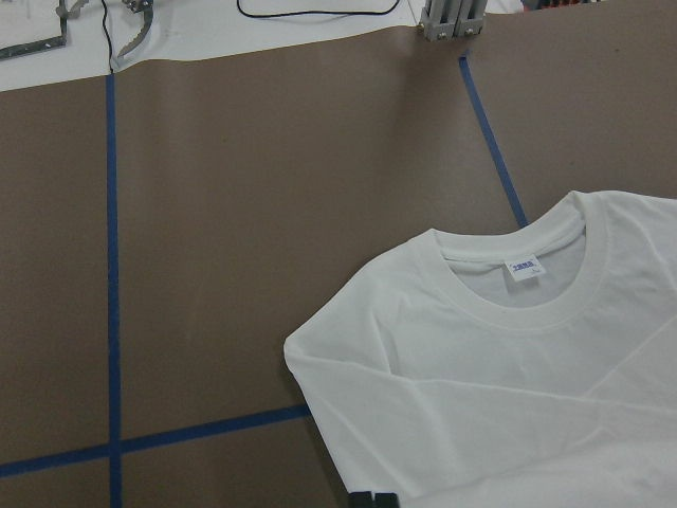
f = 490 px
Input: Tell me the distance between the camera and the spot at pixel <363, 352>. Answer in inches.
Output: 17.0
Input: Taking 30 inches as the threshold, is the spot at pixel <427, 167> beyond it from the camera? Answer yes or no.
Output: no
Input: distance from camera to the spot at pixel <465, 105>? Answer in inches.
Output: 21.3
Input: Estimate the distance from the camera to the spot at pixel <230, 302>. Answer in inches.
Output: 17.9
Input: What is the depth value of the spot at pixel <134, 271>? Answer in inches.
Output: 18.4
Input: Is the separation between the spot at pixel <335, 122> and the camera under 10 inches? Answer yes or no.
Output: no
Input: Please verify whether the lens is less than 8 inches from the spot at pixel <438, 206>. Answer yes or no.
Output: no
